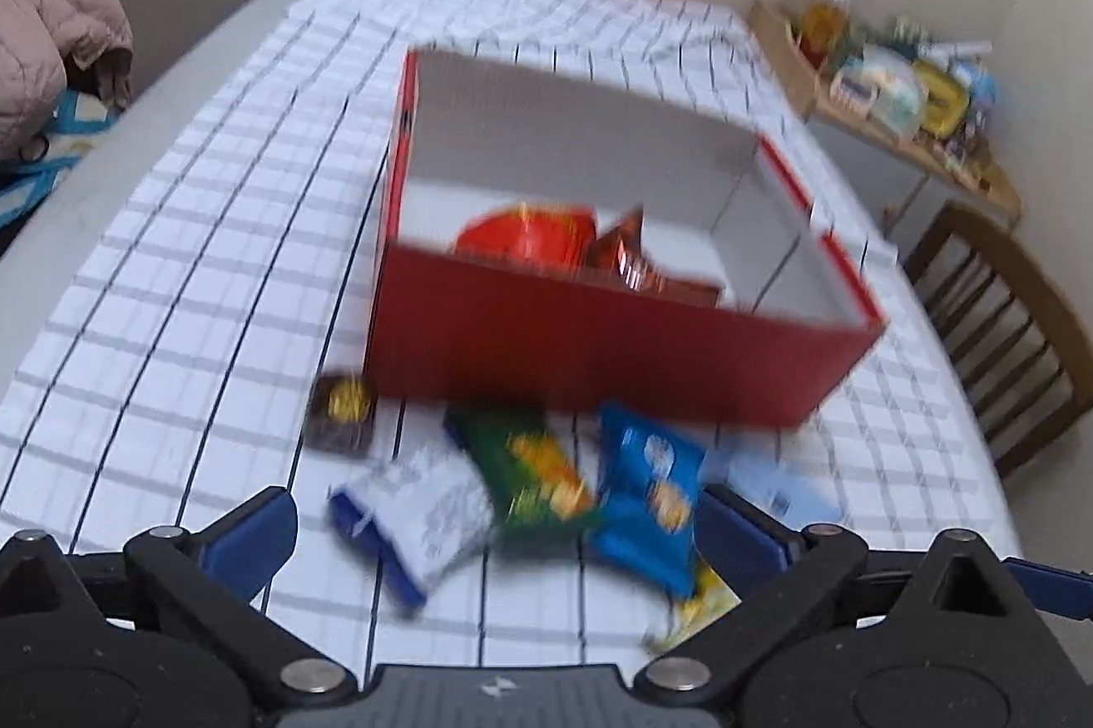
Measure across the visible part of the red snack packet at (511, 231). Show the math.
Actual size ≈ 7.2 cm
Endpoints: (467, 226), (590, 241)
Size in pixels = √((590 − 467)² + (241 − 226)²) = 124 px
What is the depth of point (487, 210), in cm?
45.1
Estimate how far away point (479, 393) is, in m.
0.320
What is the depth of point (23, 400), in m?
0.254
